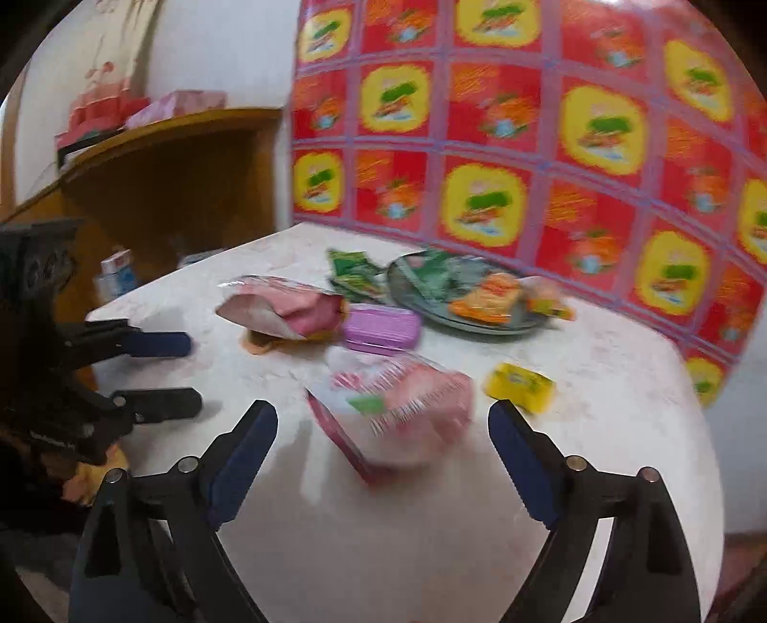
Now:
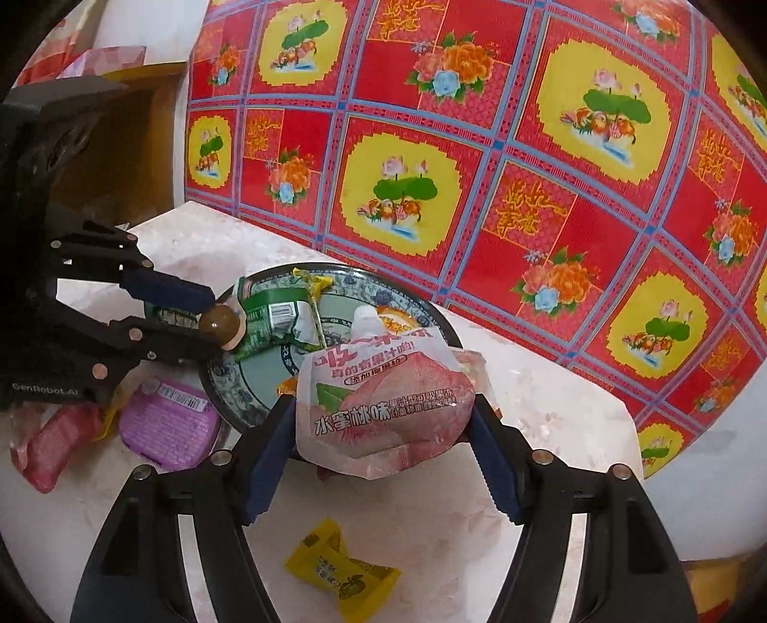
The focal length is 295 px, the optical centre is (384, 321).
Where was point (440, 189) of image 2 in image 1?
[510, 198]
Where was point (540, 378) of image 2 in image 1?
[597, 315]
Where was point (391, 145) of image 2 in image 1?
[474, 172]
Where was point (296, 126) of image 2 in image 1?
[401, 161]
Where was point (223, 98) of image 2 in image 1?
[328, 139]
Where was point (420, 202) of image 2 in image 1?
[499, 209]
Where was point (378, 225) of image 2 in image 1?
[470, 228]
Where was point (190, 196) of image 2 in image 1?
[297, 220]
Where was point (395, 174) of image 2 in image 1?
[479, 192]
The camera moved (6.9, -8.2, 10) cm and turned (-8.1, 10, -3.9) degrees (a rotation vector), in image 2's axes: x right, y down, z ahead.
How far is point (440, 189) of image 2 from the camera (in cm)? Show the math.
In image 1: (510, 198)
Lens distortion: too large to triangulate
Depth by eye: about 23.1 cm
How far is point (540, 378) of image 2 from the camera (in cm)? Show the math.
In image 1: (597, 315)
Lens distortion: too large to triangulate
Depth by eye: about 21.9 cm
